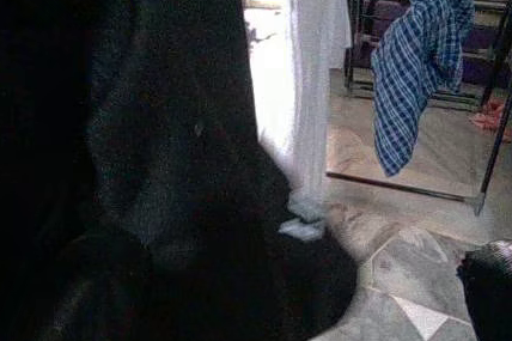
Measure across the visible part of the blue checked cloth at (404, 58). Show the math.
Actual size ≈ 17.3 cm
Edge pixels: (374, 53), (462, 70)
Size in pixels = √((462 − 374)² + (70 − 53)²) = 90 px
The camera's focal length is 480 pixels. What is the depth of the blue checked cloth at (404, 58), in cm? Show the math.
Depth = focal length × actual size ÷ size in pixels = 480 × 17.3 ÷ 90 = 92.3 cm
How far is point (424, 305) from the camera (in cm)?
110.9
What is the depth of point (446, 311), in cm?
109.3
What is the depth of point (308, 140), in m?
1.053
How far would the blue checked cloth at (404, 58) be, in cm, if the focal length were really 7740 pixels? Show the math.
Depth = focal length × actual size ÷ size in pixels = 7740 × 17.3 ÷ 90 = 1487.8 cm
